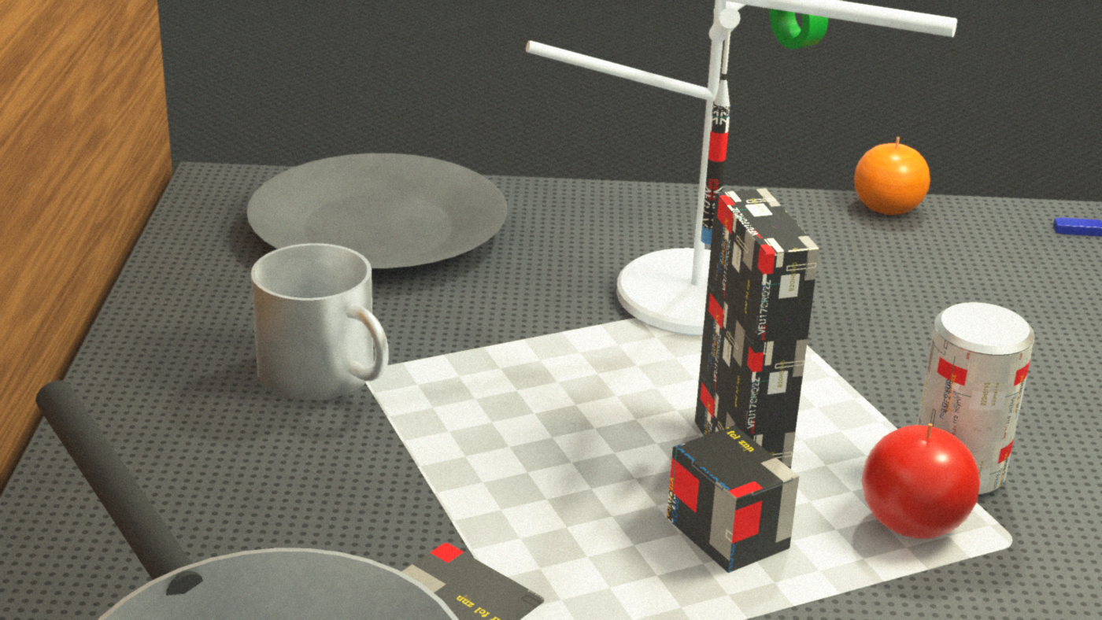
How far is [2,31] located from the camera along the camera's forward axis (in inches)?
43.91

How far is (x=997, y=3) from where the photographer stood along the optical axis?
174.53 inches

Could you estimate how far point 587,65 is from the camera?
1252 mm

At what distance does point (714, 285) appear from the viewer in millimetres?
1150

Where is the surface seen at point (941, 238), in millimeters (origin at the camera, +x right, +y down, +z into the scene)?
(351, -65, 1497)

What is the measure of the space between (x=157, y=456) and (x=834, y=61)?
3096 millimetres

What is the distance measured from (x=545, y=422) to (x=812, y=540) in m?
0.221

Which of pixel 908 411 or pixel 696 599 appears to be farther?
pixel 908 411

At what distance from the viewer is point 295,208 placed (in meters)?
1.486

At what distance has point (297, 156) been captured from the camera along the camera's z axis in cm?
344.5

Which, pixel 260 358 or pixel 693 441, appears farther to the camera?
pixel 260 358

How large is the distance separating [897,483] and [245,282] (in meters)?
0.585

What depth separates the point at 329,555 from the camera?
89.1cm

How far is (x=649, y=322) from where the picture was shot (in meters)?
1.337

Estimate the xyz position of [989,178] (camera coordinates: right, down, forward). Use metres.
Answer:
(0.913, -0.273, 3.461)

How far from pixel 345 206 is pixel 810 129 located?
230.2cm

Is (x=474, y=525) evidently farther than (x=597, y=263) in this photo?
No
